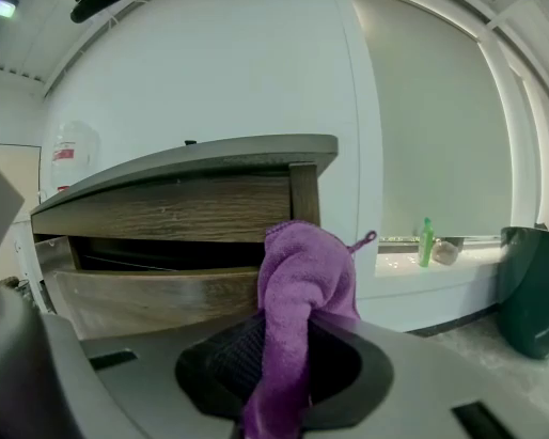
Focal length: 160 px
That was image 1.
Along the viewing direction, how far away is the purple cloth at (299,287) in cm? 9.1 centimetres
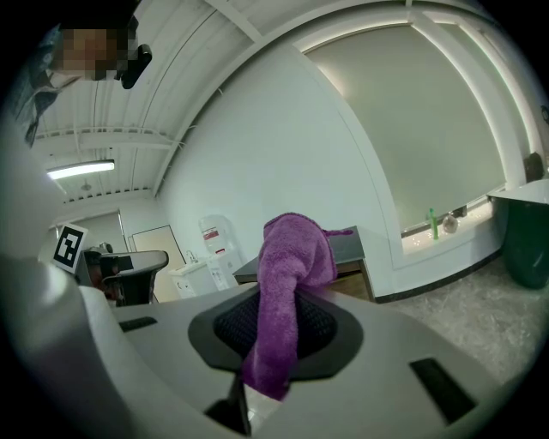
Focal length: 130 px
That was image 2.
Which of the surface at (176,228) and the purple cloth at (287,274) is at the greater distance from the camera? The surface at (176,228)
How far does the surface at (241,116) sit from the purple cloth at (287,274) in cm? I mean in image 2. 162.8 centimetres
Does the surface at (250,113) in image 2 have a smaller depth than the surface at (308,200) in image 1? No
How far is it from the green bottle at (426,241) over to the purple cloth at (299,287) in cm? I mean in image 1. 86.1 centimetres
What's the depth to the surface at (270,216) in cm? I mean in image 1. 11.4 centimetres
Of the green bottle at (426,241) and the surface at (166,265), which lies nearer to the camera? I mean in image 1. The surface at (166,265)
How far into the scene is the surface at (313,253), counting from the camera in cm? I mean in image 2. 10.4 centimetres
